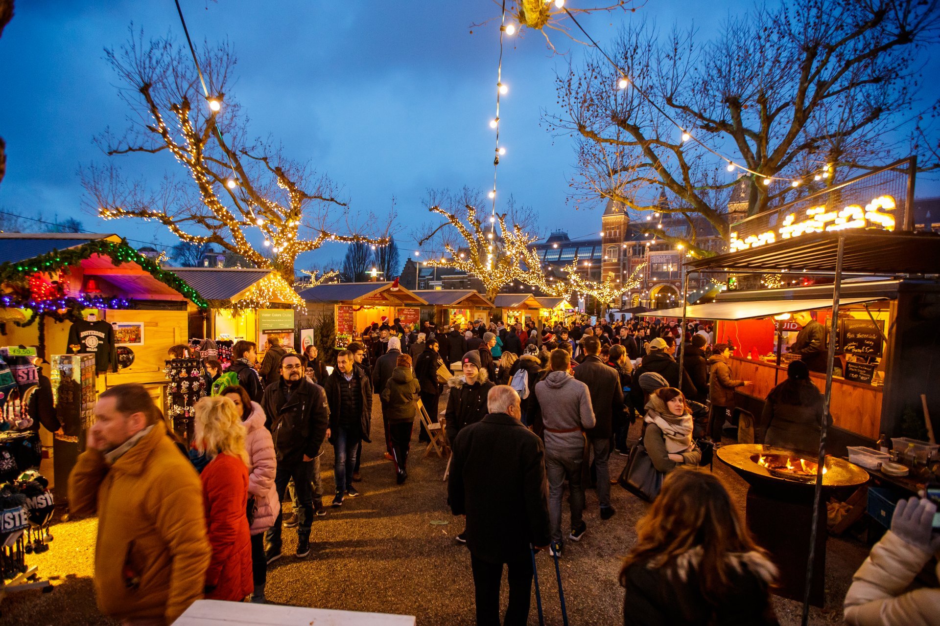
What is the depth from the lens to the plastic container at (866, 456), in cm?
394.1
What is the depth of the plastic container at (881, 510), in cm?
320.3
